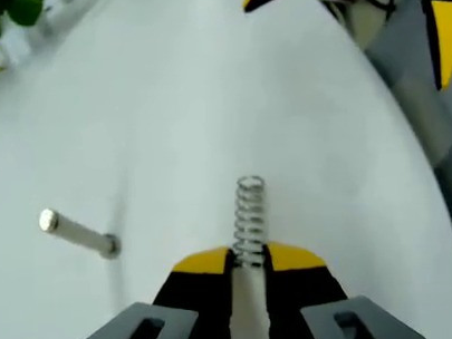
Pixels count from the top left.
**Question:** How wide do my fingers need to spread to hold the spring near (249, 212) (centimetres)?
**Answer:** about 1.8 centimetres

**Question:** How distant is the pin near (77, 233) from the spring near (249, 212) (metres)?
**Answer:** about 0.095 metres

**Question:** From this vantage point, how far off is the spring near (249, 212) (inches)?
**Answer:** about 5.1 inches

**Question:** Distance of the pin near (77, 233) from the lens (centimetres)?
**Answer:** about 9.1 centimetres

